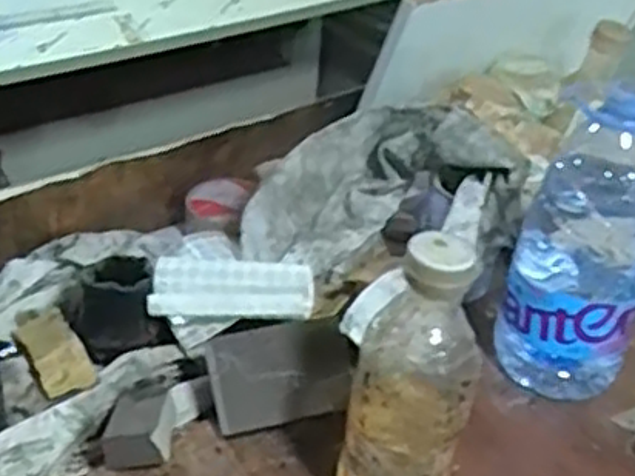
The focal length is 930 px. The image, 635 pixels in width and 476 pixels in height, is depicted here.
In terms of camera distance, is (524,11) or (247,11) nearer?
(524,11)

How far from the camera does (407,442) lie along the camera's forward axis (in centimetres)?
56.6

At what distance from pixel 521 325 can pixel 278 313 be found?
184mm

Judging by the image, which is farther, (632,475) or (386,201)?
(386,201)

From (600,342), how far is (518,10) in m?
0.359

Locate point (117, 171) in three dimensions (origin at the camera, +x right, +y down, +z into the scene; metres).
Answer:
(-0.172, -0.057, 0.805)

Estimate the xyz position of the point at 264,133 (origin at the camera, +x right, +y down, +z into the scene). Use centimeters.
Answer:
(-5.1, -10.0, 89.2)

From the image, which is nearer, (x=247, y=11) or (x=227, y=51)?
(x=247, y=11)

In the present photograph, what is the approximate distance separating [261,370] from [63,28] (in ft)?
2.204

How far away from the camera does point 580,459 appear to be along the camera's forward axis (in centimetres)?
68.4

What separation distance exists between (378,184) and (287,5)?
562mm

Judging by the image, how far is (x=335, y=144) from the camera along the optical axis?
2.659ft

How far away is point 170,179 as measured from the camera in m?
0.851

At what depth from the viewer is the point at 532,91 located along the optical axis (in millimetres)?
938

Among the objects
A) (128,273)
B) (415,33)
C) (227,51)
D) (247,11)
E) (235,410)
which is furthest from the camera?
(227,51)

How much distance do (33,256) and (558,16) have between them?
562 millimetres

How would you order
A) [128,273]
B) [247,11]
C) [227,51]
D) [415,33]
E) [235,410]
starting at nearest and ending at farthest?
[235,410], [128,273], [415,33], [247,11], [227,51]

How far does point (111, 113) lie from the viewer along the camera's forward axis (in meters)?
1.681

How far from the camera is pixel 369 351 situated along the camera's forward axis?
550mm

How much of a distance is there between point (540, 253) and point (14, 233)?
0.428 metres

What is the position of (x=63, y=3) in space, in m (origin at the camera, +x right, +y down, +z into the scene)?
(-0.324, -0.300, 1.193)

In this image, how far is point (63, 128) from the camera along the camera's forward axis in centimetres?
161.9

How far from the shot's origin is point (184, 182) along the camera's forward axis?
0.865 m
